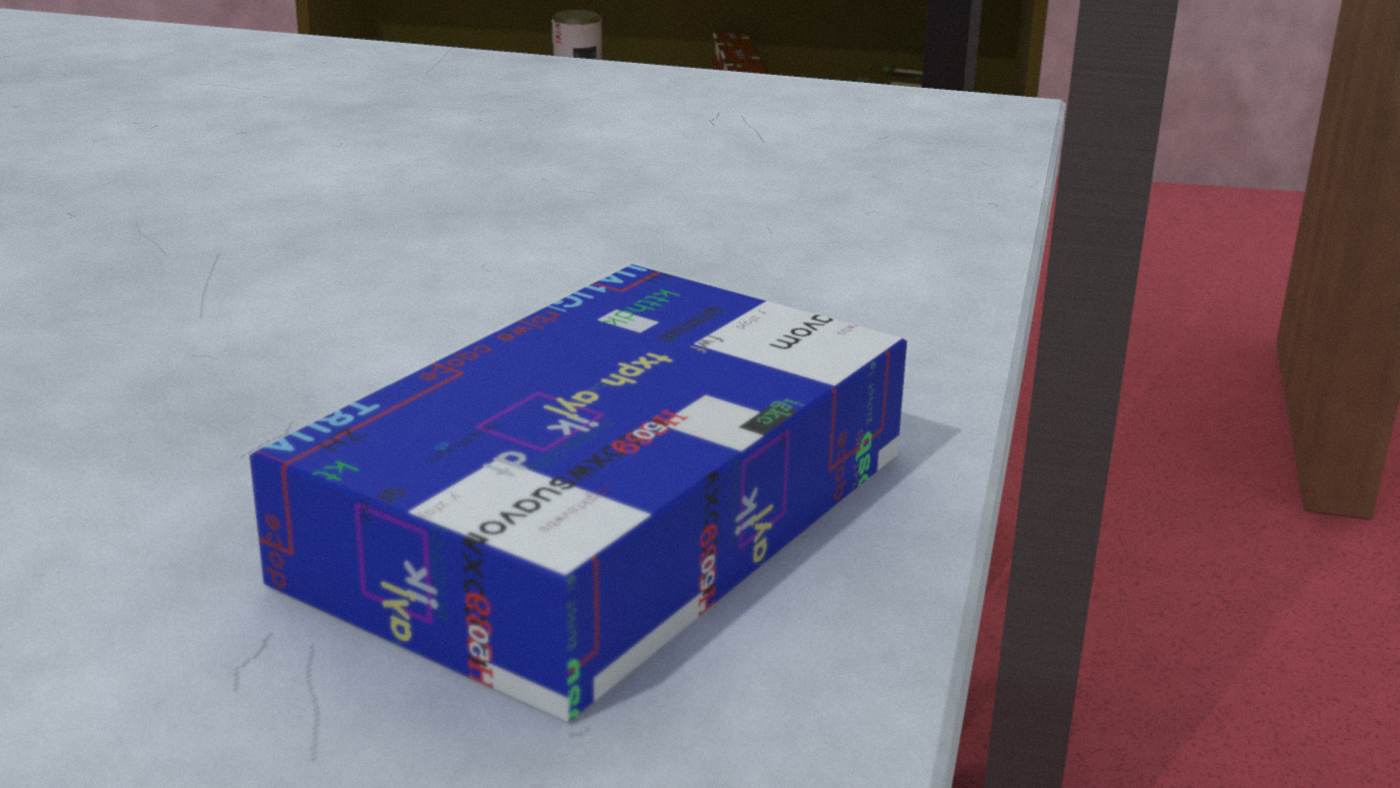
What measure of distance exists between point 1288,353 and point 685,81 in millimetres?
2033

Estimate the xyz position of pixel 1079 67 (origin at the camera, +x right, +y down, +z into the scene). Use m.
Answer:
(0.258, -0.222, 1.117)

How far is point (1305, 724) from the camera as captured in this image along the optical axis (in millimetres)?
1727

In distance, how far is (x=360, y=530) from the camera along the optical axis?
0.923 ft

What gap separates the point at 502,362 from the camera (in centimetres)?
32.7

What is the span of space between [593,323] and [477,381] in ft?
0.118

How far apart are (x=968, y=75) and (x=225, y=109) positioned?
815 millimetres

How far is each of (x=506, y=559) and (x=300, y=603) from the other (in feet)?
0.187

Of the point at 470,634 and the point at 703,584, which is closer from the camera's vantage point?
the point at 470,634

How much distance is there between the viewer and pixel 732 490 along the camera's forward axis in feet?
0.968

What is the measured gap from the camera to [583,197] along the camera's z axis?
503 millimetres

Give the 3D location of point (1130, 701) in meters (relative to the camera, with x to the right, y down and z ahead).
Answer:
(0.460, 0.329, 1.756)

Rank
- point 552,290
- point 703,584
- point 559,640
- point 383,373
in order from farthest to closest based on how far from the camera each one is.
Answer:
point 552,290, point 383,373, point 703,584, point 559,640

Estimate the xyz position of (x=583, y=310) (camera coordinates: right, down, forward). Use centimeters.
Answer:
(-2.5, -1.8, 35.2)

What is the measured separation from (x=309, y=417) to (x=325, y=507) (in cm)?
8.6

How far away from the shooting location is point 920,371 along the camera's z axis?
1.297 ft

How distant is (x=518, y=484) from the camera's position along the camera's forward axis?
283 millimetres

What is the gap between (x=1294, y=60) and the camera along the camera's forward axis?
320.0 centimetres

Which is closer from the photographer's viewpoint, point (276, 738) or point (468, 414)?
point (276, 738)

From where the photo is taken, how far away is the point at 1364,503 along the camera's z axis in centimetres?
210.6

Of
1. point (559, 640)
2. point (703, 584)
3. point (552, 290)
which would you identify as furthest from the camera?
point (552, 290)

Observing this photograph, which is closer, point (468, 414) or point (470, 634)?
point (470, 634)

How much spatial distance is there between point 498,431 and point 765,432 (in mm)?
49
